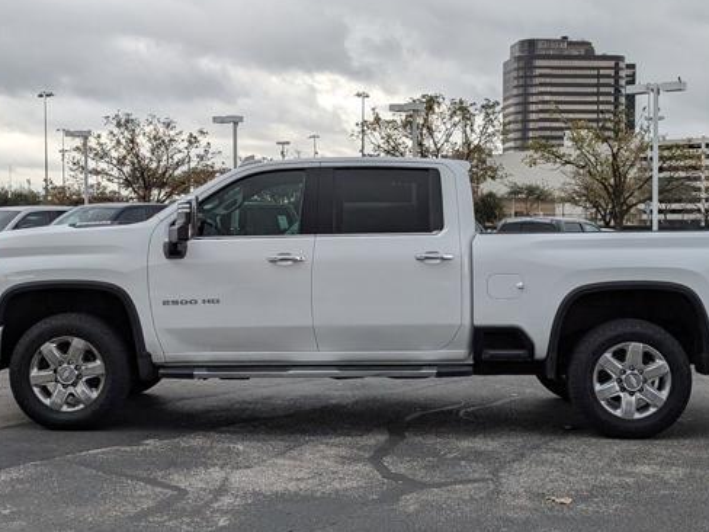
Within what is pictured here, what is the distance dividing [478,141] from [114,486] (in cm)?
4141

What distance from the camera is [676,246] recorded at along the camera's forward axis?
7148mm

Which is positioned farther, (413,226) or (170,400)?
(170,400)

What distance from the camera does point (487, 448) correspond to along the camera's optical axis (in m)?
6.96

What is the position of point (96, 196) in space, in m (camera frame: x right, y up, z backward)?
(-13.03, 3.49, -50.56)

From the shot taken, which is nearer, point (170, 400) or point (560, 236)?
point (560, 236)

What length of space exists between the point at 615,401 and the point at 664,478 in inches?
43.5

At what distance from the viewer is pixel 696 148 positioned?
173ft

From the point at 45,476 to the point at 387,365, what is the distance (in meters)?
2.42

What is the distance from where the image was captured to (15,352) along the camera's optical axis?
7.37 meters

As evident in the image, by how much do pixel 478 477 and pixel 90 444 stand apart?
8.98 ft

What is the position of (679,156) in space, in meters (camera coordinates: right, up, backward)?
(15.11, 5.10, -46.47)

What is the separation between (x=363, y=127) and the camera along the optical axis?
47.1 m

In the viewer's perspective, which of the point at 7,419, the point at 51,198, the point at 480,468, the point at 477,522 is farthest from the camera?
the point at 51,198

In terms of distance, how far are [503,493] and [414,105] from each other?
28090 mm

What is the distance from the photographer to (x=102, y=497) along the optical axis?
5.67 m

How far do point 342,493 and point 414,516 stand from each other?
0.59 meters

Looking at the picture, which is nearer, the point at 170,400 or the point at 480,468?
the point at 480,468

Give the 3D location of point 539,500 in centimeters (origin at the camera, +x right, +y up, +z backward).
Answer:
(103, -131, -564)

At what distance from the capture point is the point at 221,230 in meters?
7.33

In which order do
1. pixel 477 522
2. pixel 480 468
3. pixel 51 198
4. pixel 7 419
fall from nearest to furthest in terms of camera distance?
pixel 477 522 → pixel 480 468 → pixel 7 419 → pixel 51 198

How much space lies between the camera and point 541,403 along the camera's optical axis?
28.5 feet

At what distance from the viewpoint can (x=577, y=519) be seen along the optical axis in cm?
529
